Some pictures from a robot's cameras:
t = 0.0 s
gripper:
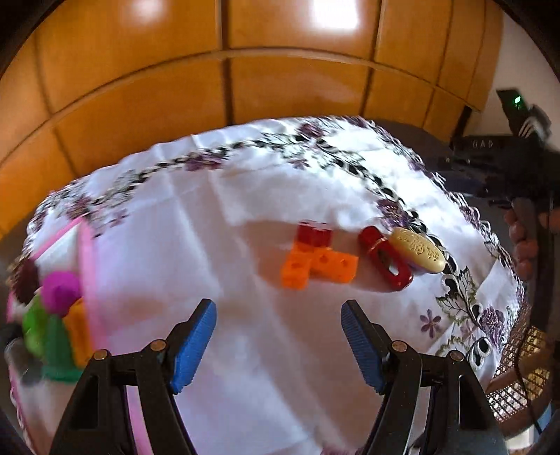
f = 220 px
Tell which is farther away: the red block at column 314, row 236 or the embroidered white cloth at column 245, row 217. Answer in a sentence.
Ranking the red block at column 314, row 236 and the embroidered white cloth at column 245, row 217 by depth, the farther comes out as the embroidered white cloth.
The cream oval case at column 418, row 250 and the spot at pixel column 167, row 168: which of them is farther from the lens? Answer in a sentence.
Of the cream oval case at column 418, row 250 and the spot at pixel column 167, row 168, the more distant from the viewpoint is the spot at pixel column 167, row 168.
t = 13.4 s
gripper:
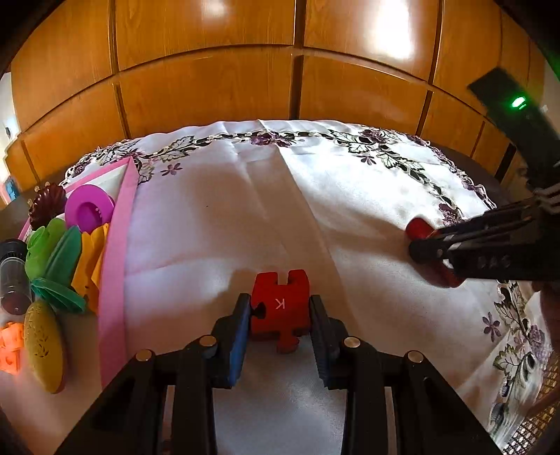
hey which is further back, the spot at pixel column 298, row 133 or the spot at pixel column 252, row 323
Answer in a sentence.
Checking the spot at pixel column 298, row 133 against the spot at pixel column 252, row 323, the farther from the camera turns out to be the spot at pixel column 298, row 133.
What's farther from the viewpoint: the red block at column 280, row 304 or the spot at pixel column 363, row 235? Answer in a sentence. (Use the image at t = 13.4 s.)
Checking the red block at column 280, row 304 against the spot at pixel column 363, row 235, the farther from the camera turns out to be the spot at pixel column 363, row 235.
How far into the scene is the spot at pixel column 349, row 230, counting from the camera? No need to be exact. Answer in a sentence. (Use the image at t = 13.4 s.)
The spot at pixel column 349, row 230 has a depth from the camera of 7 inches.
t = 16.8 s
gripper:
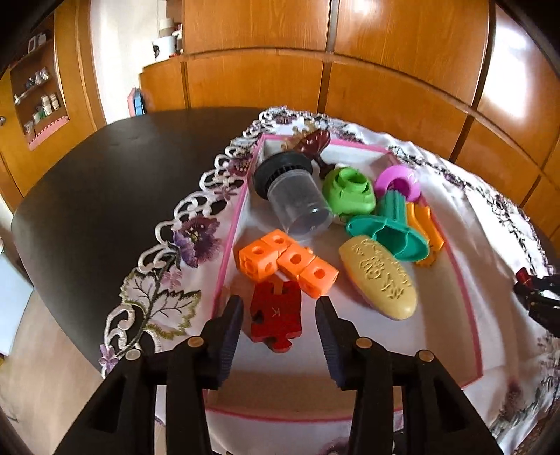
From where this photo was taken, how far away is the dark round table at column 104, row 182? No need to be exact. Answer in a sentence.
The camera sees the dark round table at column 104, row 182 at a depth of 10 inches.
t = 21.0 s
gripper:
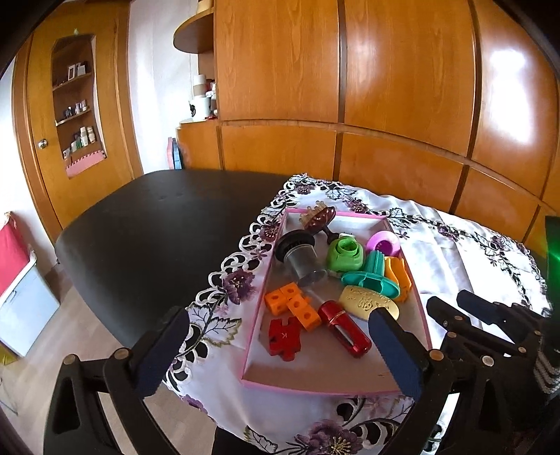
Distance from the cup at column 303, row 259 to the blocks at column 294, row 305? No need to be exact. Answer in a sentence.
Measured in 3D, the distance from the blocks at column 294, row 305 to the cup at column 303, row 259 is 2 inches.
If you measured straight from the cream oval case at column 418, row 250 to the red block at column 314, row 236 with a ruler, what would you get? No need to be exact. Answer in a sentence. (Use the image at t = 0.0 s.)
The red block at column 314, row 236 lies at a distance from the cream oval case at column 418, row 250 of about 4 inches.
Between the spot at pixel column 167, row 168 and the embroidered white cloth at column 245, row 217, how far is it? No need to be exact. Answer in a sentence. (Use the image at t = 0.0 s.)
Measured in 3D, the distance from the embroidered white cloth at column 245, row 217 to the spot at pixel column 167, row 168 is 7 inches.
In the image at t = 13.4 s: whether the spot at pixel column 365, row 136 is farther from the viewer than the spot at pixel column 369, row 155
yes
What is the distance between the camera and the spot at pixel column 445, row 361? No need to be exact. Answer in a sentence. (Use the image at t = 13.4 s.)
From the lens, the spot at pixel column 445, row 361 is about 4 inches away.
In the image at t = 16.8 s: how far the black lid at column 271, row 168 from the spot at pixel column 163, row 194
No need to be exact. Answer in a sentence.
The straight-line distance between the black lid at column 271, row 168 and the spot at pixel column 163, row 194 is 6 inches.
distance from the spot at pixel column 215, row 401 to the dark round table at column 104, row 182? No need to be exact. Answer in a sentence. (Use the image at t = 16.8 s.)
The spot at pixel column 215, row 401 and the dark round table at column 104, row 182 are 14 inches apart.
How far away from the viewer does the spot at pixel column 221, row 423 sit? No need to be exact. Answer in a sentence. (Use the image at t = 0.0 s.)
The distance between the lens and the spot at pixel column 221, row 423 is 4 inches.
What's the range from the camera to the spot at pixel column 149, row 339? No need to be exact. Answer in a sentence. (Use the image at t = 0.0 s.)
The picture puts the spot at pixel column 149, row 339 at a depth of 6 inches.
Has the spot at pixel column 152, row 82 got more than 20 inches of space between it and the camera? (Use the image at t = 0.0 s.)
no
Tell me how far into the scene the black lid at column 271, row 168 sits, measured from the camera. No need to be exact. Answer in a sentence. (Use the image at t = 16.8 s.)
Looking through the camera, the black lid at column 271, row 168 is about 7 inches away.
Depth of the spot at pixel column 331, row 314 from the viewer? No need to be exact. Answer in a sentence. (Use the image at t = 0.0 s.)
The depth of the spot at pixel column 331, row 314 is 7 inches.
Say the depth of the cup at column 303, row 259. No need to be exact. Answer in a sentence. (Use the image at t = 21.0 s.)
The distance between the camera and the cup at column 303, row 259 comes out to 10 inches.
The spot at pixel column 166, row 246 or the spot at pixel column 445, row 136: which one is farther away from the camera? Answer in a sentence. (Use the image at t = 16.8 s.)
Between the spot at pixel column 166, row 246 and the spot at pixel column 445, row 136, the object deeper in the scene is the spot at pixel column 445, row 136.
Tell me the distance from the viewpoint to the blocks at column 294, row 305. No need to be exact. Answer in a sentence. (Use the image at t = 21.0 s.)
From where the picture was taken, the blocks at column 294, row 305 are about 9 inches away.
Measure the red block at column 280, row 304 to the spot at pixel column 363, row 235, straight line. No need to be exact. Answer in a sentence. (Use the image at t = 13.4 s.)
Going straight from the red block at column 280, row 304 to the spot at pixel column 363, row 235 covers 4 inches.
